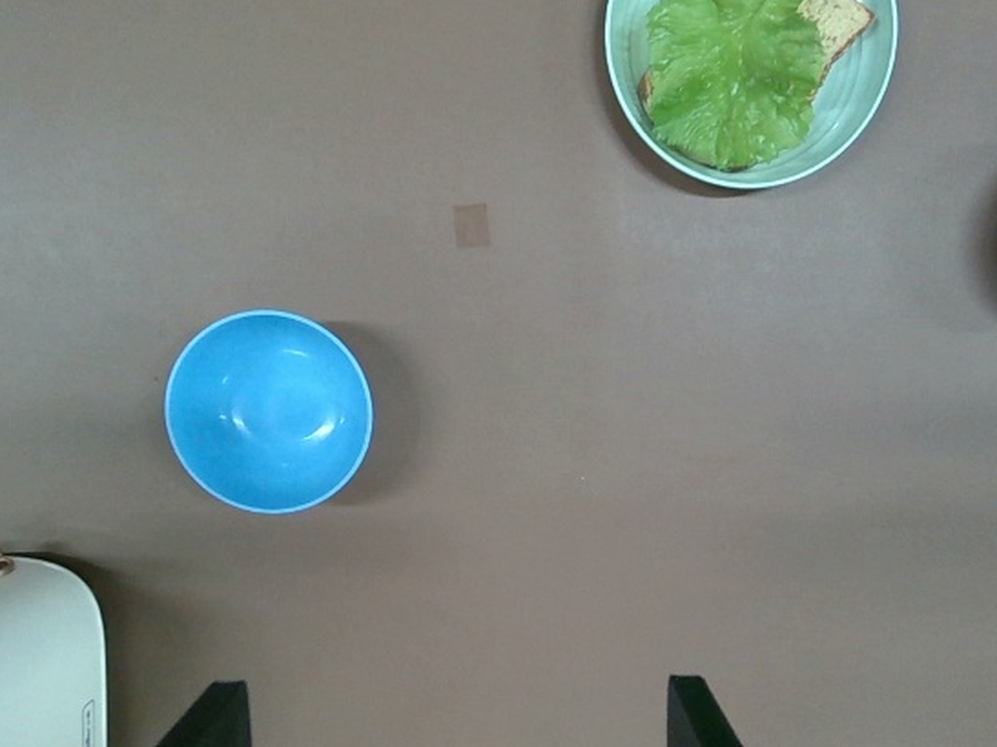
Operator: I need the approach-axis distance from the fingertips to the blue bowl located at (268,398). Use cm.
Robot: 34.8 cm
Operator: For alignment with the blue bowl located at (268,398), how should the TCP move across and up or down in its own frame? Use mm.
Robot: Left: 161 mm, then up: 51 mm
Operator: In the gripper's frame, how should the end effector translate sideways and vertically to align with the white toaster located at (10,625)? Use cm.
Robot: Left: 30.2 cm, then down: 8.8 cm
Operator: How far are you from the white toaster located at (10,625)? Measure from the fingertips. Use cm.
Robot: 41.2 cm
